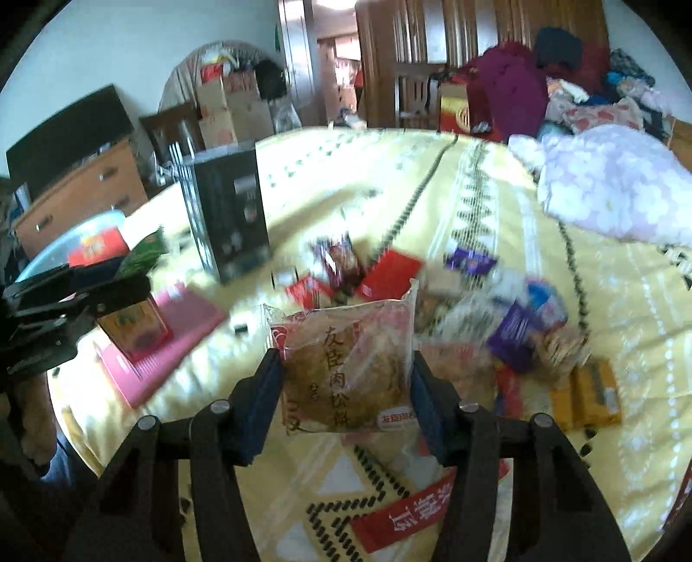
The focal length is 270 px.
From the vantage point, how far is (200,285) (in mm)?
356

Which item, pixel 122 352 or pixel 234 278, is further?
pixel 234 278

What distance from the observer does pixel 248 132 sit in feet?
4.77

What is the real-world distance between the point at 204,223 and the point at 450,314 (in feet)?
1.05

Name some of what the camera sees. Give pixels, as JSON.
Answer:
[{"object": "clear-wrapped meat floss cake", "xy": [346, 367]}]

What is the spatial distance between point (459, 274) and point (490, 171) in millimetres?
510

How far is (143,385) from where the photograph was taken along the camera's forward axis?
222 millimetres

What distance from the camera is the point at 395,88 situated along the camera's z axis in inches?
58.02

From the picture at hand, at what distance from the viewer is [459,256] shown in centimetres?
36.3

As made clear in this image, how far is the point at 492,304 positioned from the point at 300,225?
0.34 meters

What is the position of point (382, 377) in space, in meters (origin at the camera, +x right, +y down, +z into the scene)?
(0.016, 0.038, 0.109)

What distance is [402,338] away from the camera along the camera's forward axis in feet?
0.36

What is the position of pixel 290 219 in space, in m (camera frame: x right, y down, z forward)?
(-0.102, -0.127, 0.473)

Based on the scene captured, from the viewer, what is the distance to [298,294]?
12.97 inches

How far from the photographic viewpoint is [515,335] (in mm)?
210

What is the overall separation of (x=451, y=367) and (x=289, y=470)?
0.540ft

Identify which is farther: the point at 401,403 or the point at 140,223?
the point at 140,223

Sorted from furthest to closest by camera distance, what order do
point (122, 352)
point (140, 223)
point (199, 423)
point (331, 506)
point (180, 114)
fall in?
1. point (180, 114)
2. point (140, 223)
3. point (122, 352)
4. point (331, 506)
5. point (199, 423)
